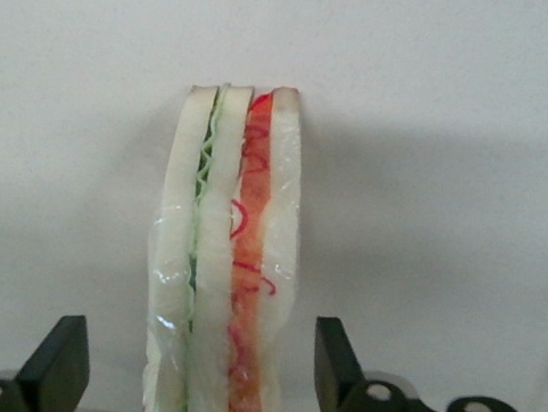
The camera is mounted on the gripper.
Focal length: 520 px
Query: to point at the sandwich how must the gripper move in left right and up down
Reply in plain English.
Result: To center the sandwich on the tool axis, the gripper moves 0.8 cm right and 1.8 cm up.
